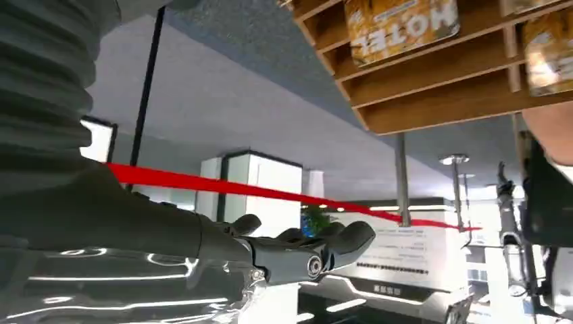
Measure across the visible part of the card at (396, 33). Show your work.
Actual size: about 5.5 cm
Edge pixels: (348, 33), (456, 33)
Size in pixels = 456 - 348 = 108 px
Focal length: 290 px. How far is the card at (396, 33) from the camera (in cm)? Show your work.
Distance from the camera = focal length * actual size / size in pixels = 290 * 5.5 / 108 = 14.8 cm
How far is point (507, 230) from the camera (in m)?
1.592
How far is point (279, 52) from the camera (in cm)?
156.7
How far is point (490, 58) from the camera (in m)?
0.158
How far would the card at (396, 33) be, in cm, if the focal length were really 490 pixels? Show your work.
Distance from the camera = focal length * actual size / size in pixels = 490 * 5.5 / 108 = 25.0 cm
